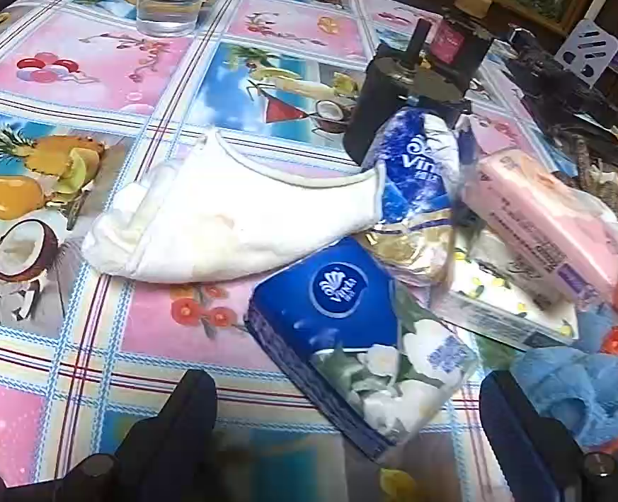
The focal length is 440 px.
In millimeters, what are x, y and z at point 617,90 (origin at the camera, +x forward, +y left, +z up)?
(1177, -1074, 582)

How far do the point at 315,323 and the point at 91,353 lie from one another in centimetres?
8.3

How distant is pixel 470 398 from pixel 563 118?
0.396 metres

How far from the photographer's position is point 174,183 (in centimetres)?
16.7

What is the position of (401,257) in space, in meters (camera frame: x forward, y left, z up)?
(0.186, -0.040, -0.003)

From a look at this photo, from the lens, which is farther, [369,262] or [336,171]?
[336,171]

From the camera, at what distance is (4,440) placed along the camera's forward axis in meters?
0.110

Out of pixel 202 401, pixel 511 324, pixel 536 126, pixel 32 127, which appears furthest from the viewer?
pixel 536 126

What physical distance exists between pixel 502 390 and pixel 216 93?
251mm

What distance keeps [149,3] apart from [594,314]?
374 mm

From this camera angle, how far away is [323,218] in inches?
6.91

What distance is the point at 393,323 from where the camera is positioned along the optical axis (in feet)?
0.500

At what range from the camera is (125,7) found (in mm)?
331

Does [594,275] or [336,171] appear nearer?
[594,275]

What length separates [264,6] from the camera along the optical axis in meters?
0.414

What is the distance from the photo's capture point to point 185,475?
0.084m

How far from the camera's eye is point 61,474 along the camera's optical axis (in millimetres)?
111

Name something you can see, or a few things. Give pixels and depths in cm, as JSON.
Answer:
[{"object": "blue tissue pack", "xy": [358, 342], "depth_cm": 14.4}, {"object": "blue-and-white wrapped pack", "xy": [418, 161], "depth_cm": 19.7}, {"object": "black cylinder", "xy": [393, 94], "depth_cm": 21.8}, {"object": "white cloth", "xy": [224, 225], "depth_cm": 16.4}, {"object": "blue towel", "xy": [585, 384], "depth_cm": 13.8}, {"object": "pink pack", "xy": [549, 221], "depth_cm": 15.4}]
